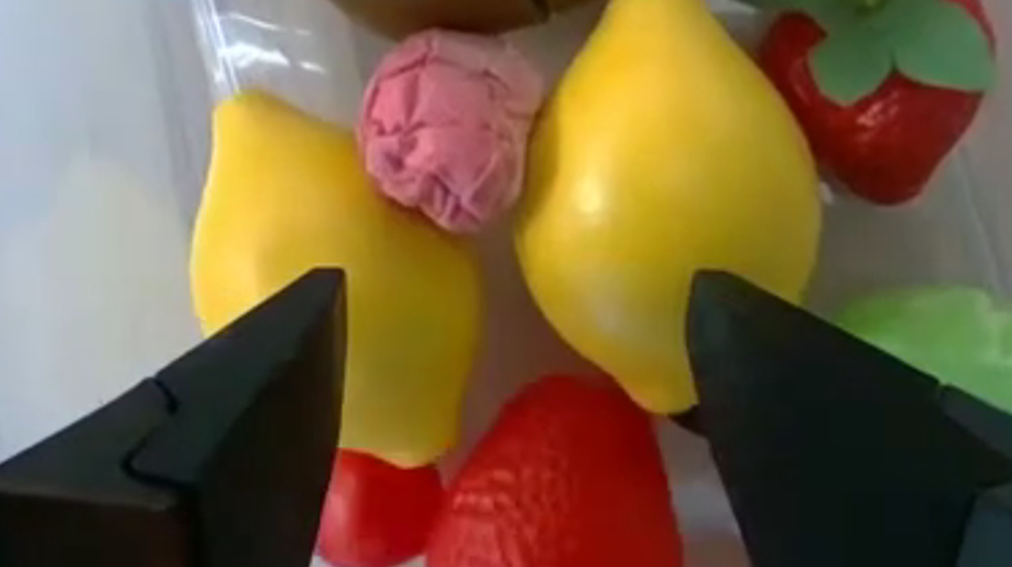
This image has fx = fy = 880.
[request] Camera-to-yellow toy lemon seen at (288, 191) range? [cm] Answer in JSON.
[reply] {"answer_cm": 12.3}
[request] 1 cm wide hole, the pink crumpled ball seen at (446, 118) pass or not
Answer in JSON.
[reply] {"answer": false}
